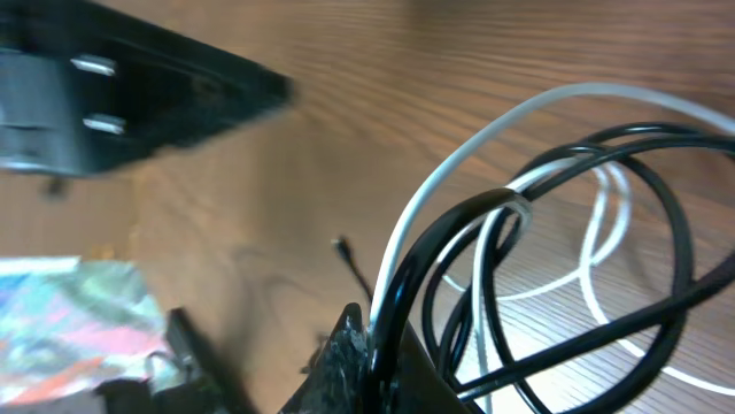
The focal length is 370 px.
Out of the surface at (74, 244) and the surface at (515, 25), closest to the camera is the surface at (515, 25).
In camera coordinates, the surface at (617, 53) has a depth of 0.234 m.
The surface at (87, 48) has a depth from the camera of 0.136 m.
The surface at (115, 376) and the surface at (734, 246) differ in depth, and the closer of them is the surface at (734, 246).
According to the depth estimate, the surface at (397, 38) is 0.362 m from the camera.
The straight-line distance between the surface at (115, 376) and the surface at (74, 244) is 0.423 m.
